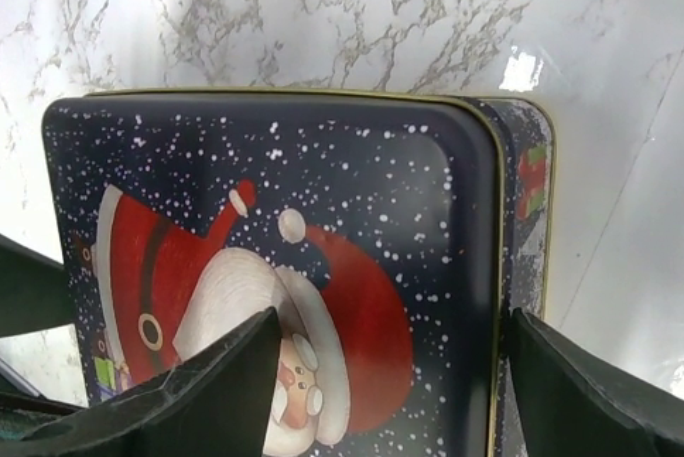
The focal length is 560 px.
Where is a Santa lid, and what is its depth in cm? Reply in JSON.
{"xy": [362, 303], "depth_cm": 14.0}
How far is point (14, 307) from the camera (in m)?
0.218
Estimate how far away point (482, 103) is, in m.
0.136
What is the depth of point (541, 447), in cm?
11.7
